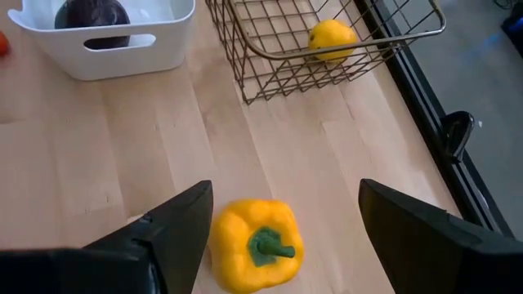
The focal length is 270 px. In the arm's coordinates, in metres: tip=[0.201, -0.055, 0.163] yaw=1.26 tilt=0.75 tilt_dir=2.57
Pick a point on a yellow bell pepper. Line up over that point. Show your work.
Yellow bell pepper: pixel (255, 244)
Where the gripper would land: (245, 217)
Error right in the picture ≈ 0.008 m
Error up in the picture ≈ -0.018 m
Picture right, in the arm's axes = (cos(yaw), sin(yaw)) = (cos(1.26), sin(1.26)) = (0.306, 0.952)
Picture up, in the arm's axes = (-sin(yaw), cos(yaw)) = (-0.952, 0.306)
Move = error right * picture right + error up * picture up = 0.008 * (0.306, 0.952) + (-0.018) * (-0.952, 0.306) = (0.020, 0.002) m
Goal = tip + move = (0.201, -0.055) + (0.020, 0.002) = (0.221, -0.053) m
Distance to move = sqrt(0.020^2 + 0.002^2) = 0.02010 m
Lined up before the move (within 0.02 m)? 0.02010 >= 0.02, so no
